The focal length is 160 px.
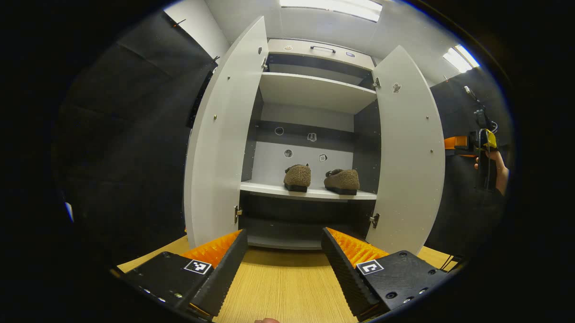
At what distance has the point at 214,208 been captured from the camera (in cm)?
25.9

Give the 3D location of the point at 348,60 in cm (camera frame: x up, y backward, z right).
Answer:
(45.9, -44.1, 24.2)

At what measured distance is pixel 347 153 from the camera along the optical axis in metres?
0.683

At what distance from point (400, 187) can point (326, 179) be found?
28.4 centimetres

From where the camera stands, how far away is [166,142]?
58.2cm

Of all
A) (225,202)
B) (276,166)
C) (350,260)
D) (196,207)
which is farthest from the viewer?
(276,166)

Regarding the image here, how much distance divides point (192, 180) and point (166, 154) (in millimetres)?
638

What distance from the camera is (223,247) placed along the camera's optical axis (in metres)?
0.100

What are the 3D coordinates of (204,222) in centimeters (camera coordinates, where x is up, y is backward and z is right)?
(-11.9, -21.4, -14.3)

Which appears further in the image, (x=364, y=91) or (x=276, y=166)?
(x=276, y=166)

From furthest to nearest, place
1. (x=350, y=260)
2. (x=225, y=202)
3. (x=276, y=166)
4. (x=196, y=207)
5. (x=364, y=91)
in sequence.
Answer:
(x=276, y=166), (x=364, y=91), (x=225, y=202), (x=196, y=207), (x=350, y=260)

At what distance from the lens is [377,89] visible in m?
0.438

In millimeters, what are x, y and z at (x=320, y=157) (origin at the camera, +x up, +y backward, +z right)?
(22, -681, 148)

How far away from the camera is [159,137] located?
1.723 ft

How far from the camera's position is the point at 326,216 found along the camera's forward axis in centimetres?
67.4

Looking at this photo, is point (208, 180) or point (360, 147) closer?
point (208, 180)

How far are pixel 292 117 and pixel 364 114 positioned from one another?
1.081 ft

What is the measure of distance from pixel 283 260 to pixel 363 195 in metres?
0.393

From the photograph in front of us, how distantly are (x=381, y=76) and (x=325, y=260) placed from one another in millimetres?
821

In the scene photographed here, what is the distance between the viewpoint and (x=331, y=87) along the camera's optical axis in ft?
1.609

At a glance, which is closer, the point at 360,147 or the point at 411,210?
the point at 411,210

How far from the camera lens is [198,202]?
0.646 feet

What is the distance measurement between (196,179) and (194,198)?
3.2 centimetres
